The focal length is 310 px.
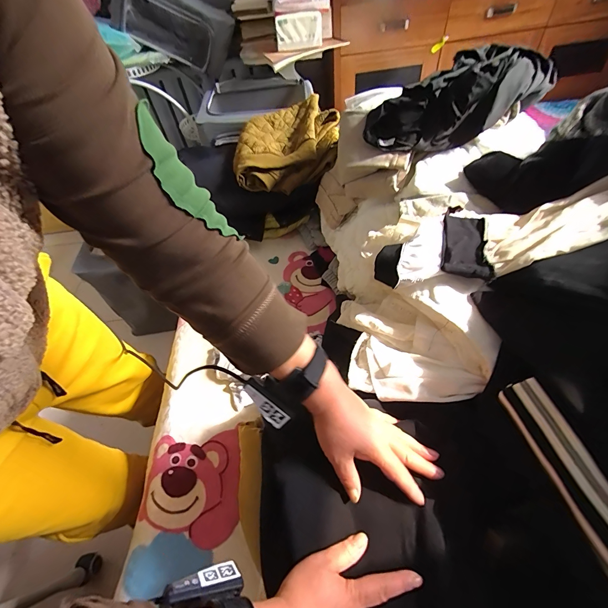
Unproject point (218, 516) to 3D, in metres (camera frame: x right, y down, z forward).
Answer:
(-0.138, 0.343, 0.499)

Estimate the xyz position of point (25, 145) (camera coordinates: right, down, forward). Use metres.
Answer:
(-0.166, -0.094, 0.184)

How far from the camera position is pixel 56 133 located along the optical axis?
0.18 meters

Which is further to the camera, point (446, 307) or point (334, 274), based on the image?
point (334, 274)

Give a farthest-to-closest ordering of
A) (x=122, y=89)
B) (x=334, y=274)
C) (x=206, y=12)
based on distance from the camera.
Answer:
(x=206, y=12) > (x=334, y=274) > (x=122, y=89)

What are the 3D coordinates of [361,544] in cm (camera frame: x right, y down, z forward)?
(6.3, 26.5, 34.1)

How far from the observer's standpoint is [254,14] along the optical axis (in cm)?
112.7

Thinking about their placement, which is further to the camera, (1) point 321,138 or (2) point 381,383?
(1) point 321,138

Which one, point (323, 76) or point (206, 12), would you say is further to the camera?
point (323, 76)

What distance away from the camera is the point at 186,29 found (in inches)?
44.12

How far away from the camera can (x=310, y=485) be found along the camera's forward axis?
35.5 centimetres

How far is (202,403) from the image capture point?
2.035ft

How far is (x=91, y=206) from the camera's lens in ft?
0.71

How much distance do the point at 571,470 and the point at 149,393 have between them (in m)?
0.82

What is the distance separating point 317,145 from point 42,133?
702mm

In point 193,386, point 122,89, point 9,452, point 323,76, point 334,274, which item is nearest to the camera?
point 122,89

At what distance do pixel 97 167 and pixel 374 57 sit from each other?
1.52m

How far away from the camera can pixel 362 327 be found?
0.51 m

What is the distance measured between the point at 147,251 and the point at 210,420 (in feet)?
1.46

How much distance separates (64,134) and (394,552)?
477mm

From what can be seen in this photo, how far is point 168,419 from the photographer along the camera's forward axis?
1.976 feet

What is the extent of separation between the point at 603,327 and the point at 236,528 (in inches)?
21.95

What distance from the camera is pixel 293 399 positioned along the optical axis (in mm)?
350
